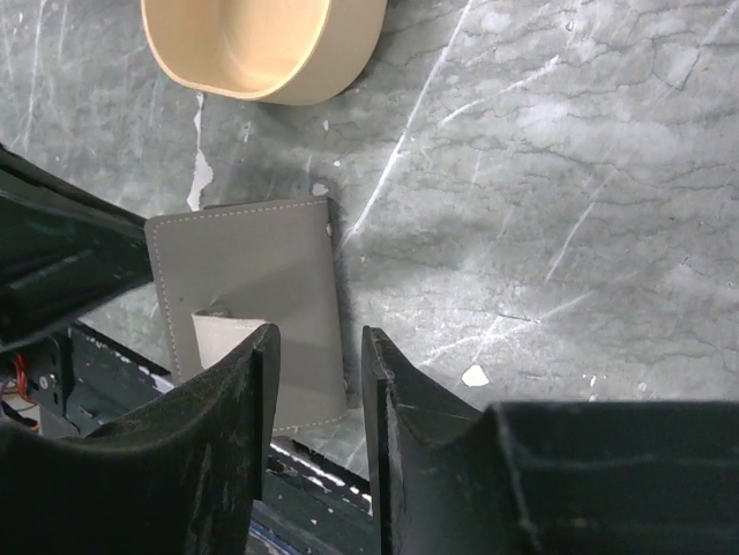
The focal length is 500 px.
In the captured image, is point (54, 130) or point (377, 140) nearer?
point (377, 140)

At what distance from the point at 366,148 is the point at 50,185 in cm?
12.7

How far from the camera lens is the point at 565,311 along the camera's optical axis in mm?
185

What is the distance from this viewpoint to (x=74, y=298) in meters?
0.199

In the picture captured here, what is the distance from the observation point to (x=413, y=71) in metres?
0.198

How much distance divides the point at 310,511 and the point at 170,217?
0.569ft

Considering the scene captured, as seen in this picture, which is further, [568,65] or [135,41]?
[135,41]

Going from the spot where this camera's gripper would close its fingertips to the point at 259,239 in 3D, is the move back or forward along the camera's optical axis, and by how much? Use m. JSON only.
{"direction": "forward", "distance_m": 0.061}

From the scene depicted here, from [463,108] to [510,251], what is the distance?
0.057 meters

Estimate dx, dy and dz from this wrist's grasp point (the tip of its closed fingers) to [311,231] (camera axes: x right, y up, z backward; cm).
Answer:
(-1.0, 3.8, -6.6)

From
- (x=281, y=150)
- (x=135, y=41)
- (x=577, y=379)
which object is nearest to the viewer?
(x=577, y=379)

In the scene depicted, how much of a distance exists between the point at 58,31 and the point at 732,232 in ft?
1.261

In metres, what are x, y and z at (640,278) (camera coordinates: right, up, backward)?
(0.089, 0.000, -0.171)

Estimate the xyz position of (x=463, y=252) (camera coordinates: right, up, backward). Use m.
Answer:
(0.037, 0.010, -0.200)

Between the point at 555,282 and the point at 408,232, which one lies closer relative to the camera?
the point at 555,282

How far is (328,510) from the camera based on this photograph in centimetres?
26.3

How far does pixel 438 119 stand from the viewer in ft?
0.643

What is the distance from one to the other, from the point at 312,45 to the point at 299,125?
65 mm

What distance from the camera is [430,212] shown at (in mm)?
205

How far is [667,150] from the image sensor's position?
0.161 metres

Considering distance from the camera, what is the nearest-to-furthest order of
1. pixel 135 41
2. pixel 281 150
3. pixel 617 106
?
pixel 617 106 < pixel 281 150 < pixel 135 41

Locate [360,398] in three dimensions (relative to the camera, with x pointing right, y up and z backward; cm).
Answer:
(-0.4, -5.7, -24.0)

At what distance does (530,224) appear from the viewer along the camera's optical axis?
0.186m

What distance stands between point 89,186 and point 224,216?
183 millimetres

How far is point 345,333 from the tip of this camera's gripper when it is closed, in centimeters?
8.9

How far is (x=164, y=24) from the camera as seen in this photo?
0.212 m

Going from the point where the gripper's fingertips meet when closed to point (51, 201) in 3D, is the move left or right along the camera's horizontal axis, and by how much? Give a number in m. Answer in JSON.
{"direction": "left", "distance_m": 0.103}
